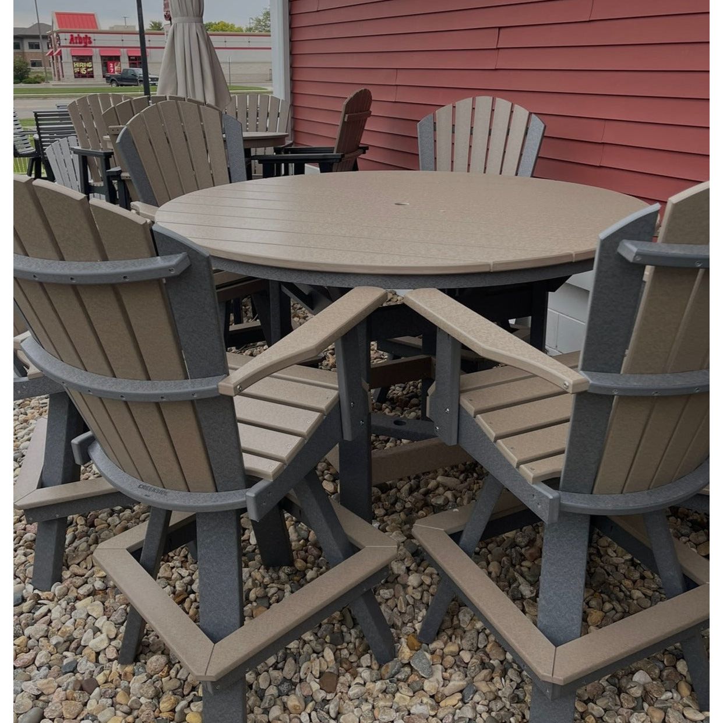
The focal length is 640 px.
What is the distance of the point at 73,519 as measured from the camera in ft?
7.52

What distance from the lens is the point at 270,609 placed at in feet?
4.77

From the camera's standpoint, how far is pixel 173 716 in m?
1.53

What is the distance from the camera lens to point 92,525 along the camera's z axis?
88.5 inches

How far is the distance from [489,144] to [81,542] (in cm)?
266

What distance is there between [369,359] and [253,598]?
0.78 meters

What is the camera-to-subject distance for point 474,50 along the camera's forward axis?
3.99 metres

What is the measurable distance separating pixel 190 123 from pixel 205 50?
8.49 ft

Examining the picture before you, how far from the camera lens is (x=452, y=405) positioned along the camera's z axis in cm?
148

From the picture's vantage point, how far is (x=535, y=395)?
1551 millimetres

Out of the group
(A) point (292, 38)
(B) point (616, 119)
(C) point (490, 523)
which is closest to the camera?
(C) point (490, 523)

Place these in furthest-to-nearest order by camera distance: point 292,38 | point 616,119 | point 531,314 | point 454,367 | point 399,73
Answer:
point 292,38, point 399,73, point 616,119, point 531,314, point 454,367

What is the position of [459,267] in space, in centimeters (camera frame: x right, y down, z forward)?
(22, -22, 146)

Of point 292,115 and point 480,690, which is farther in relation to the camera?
point 292,115

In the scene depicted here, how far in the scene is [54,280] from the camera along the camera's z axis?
107 cm

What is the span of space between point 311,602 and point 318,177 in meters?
1.95

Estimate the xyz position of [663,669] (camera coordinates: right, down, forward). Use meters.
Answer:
(0.76, 0.77, 1.61)

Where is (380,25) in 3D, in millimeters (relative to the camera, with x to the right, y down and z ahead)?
(148, -2667, 5094)

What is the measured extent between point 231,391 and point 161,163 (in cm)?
195

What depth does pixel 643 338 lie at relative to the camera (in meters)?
1.05

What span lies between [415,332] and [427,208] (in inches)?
16.6

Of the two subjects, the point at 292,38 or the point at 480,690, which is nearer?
the point at 480,690

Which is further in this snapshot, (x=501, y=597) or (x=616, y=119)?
(x=616, y=119)
